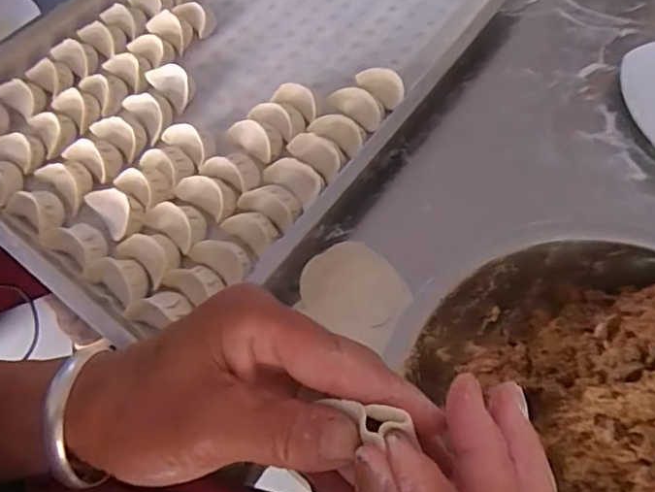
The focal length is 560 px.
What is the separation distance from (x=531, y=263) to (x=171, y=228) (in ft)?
0.924

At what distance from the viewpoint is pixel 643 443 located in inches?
13.44

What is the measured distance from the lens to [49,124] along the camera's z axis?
0.524m

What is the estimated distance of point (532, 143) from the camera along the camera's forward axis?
20.87 inches

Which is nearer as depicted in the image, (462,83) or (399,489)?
(399,489)

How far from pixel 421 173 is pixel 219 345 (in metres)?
0.344

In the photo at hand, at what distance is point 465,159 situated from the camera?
1.708ft

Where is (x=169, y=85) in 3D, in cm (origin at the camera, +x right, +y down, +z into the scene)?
(-16.3, -16.5, 55.0)

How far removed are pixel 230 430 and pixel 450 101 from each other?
0.442 m

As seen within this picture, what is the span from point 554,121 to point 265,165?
282 mm

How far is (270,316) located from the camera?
215mm

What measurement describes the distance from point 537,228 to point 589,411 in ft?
0.380

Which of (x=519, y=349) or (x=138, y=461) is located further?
(x=519, y=349)

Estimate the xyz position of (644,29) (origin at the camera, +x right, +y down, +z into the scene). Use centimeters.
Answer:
(34.1, -23.5, 59.2)

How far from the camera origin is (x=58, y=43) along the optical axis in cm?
58.2

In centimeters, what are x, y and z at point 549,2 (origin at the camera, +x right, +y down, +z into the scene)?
(25.4, -28.0, 62.0)

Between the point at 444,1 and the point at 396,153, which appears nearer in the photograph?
the point at 396,153

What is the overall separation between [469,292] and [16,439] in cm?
27.0

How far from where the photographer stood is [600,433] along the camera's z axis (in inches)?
13.54

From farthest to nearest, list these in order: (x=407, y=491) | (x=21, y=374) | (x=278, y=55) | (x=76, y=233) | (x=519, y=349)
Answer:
(x=278, y=55) → (x=76, y=233) → (x=519, y=349) → (x=21, y=374) → (x=407, y=491)

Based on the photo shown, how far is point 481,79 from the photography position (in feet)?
1.878

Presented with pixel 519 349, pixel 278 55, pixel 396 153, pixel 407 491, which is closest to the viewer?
pixel 407 491

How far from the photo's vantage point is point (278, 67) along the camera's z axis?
58.4 centimetres
